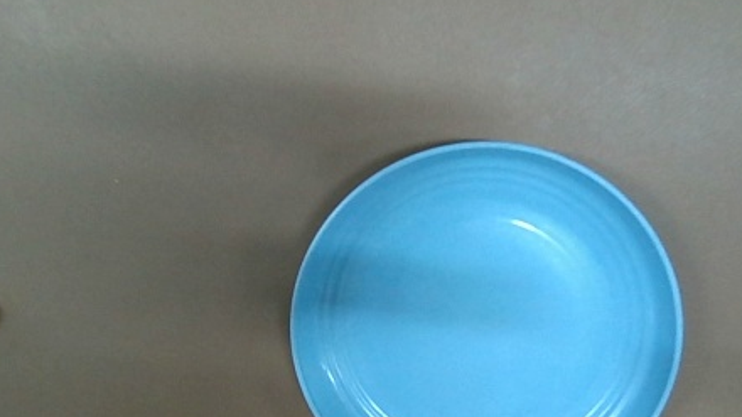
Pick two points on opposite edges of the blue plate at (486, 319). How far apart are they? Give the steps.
Real size ≈ 19.5 cm
Opposite edges: (292, 326), (682, 326)
Size in pixels = 682 − 292 = 390 px
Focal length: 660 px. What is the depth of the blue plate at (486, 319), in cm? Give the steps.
Depth = focal length × real size / size in pixels = 660 × 19.5 / 390 = 33.0 cm
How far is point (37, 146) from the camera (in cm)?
34.2
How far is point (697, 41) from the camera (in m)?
0.316
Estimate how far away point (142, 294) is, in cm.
35.8
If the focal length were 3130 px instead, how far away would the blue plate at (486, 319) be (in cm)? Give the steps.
Depth = focal length × real size / size in pixels = 3130 × 19.5 / 390 = 156.5 cm
